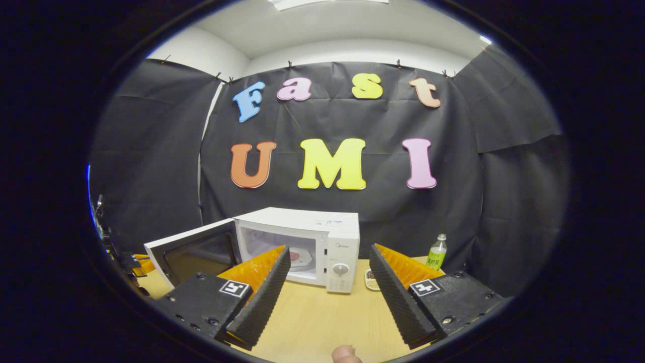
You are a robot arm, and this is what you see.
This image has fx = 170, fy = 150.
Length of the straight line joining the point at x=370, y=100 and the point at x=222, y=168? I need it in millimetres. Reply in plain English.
The distance of the point at x=370, y=100 from the point at x=222, y=168 is about 1036 mm.
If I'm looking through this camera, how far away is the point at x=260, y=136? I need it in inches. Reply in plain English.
The camera is separated from the point at x=260, y=136 by 35.2 in.
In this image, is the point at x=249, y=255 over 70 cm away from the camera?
No.
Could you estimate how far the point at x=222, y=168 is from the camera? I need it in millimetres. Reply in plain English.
The point at x=222, y=168 lies at roughly 888 mm from the camera.
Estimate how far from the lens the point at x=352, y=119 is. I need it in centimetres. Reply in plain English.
In camera coordinates, the point at x=352, y=119 has a depth of 82.1 cm.
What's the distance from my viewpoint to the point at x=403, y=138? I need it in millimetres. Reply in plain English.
The point at x=403, y=138 sits 756 mm from the camera.
